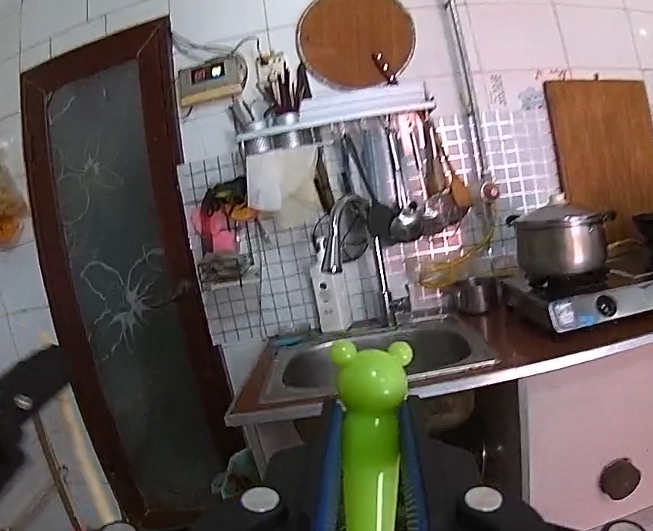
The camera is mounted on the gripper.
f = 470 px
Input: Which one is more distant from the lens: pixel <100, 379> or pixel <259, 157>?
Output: pixel <100, 379>
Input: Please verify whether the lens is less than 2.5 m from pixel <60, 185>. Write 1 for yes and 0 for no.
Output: 1
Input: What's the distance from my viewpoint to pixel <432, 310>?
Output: 1.38 m
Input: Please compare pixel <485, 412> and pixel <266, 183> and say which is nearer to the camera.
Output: pixel <485, 412>
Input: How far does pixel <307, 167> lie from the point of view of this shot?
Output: 1.32 m
